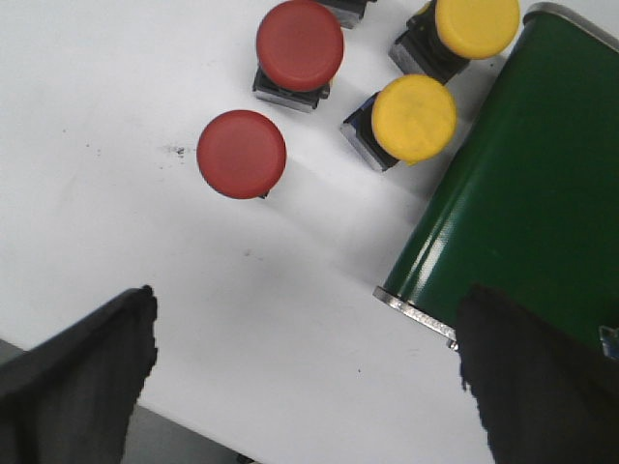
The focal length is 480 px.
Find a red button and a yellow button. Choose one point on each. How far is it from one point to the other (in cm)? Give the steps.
Red button: at (300, 41), depth ≈ 20.4 cm
Yellow button: at (413, 111), depth ≈ 20.9 cm
Difference across the image ≈ 5.7 cm
Depth difference = 20.9 - 20.4 = 0.5 cm
Total distance = √(difference across the image² + depth difference²) = √(5.7² + 0.5²) = 5.7 cm
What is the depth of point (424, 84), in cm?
20.9
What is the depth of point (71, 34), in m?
0.264
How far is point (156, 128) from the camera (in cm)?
27.1
